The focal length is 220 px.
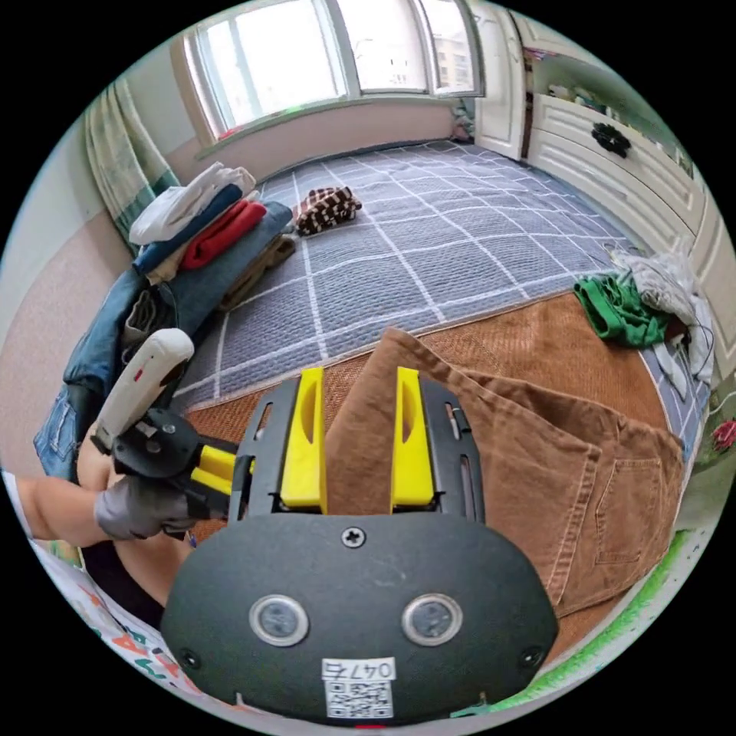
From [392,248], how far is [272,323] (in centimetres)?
31.2

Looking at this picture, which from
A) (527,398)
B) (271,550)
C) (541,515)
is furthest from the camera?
(527,398)

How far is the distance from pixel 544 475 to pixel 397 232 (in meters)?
0.585

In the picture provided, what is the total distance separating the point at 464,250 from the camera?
424 mm

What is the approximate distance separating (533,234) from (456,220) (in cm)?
23.5

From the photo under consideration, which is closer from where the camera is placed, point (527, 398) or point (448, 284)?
point (527, 398)

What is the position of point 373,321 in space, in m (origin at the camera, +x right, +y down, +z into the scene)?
(0.006, -0.085, 0.347)

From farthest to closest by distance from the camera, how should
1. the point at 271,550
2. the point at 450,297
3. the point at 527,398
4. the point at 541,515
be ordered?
the point at 450,297
the point at 527,398
the point at 541,515
the point at 271,550

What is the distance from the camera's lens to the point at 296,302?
387mm

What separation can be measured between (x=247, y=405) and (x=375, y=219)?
0.577 metres

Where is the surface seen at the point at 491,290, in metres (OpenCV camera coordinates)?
(0.236, -0.161, 0.363)

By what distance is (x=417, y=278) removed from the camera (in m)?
0.392

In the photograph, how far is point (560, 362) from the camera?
27.8 centimetres

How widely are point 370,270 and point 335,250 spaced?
125 mm

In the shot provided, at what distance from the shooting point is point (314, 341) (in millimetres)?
338

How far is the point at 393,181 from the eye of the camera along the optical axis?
2.221ft

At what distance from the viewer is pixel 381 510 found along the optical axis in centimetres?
21.4

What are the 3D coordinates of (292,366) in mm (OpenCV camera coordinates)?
(-119, -10, 319)

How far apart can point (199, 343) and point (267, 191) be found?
1.117m

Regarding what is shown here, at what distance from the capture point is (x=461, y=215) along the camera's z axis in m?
0.498

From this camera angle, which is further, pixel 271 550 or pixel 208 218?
pixel 208 218

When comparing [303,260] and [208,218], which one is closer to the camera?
[208,218]

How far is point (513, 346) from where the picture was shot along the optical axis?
30.3 centimetres
